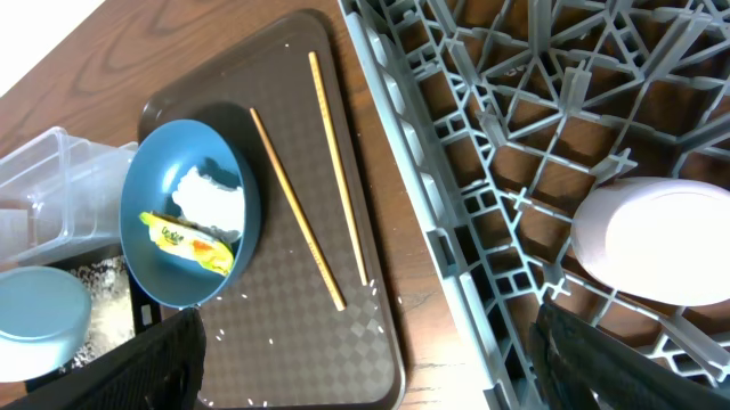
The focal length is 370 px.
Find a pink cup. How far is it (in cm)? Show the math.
Position in the image: (667, 245)
Opposite edges: (650, 178), (650, 298)
Size in the image = 298 - 178 = 120 px
Actual size ≈ 5.7 cm
Depth = focal length * actual size / size in the image = 370 * 5.7 / 120 = 17.6 cm
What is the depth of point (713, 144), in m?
0.225
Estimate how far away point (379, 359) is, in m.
0.333
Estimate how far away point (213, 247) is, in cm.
40.1
